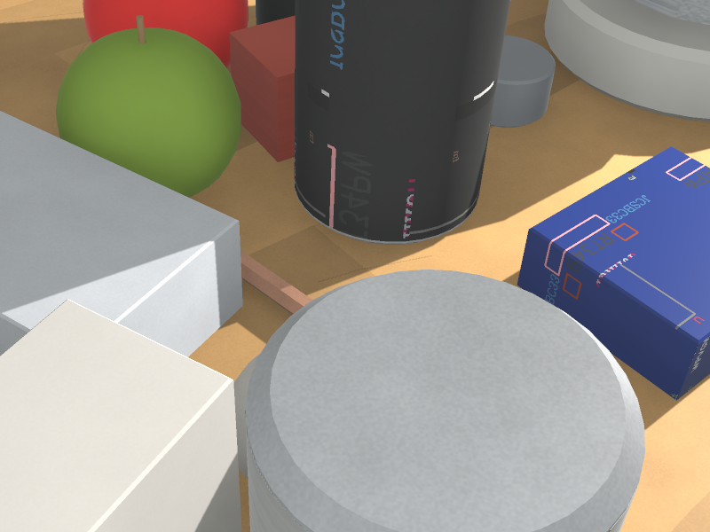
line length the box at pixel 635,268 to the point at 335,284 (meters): 0.104
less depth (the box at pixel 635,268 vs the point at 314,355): point at 314,355
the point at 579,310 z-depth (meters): 0.343
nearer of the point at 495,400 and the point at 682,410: point at 495,400
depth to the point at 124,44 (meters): 0.356
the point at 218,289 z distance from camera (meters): 0.329
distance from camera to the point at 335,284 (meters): 0.360
